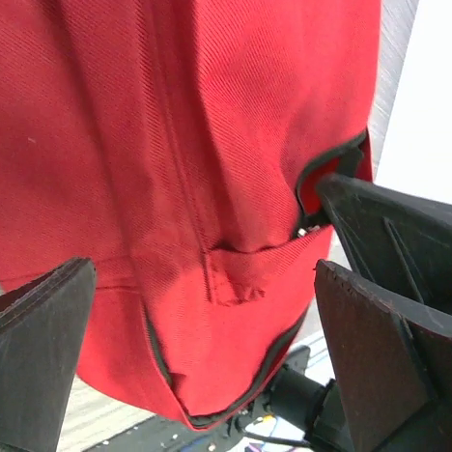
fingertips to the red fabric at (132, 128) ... 0.061 m
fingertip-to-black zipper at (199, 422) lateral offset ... left by 0.006 m
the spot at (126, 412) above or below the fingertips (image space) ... below
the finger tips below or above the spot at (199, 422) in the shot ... above
